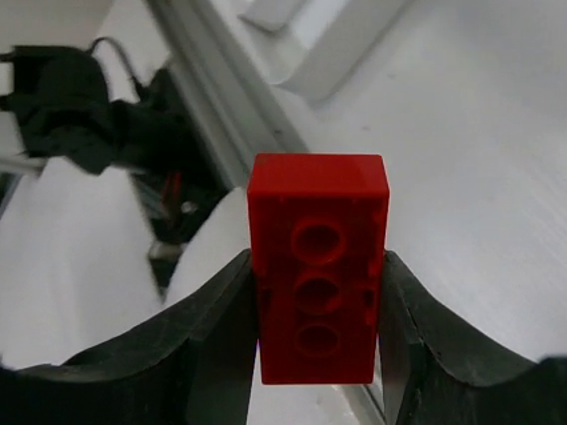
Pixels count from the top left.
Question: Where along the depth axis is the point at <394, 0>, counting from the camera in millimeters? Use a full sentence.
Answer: The point at <394, 0> appears at a camera distance of 332 mm.

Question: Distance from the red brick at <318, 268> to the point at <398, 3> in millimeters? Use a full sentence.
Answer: Between the point at <398, 3> and the red brick at <318, 268>, the distance is 267 mm.

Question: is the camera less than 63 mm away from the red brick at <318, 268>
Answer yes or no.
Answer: No.

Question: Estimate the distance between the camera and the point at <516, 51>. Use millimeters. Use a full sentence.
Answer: Seen from the camera, the point at <516, 51> lies at a depth of 277 mm.

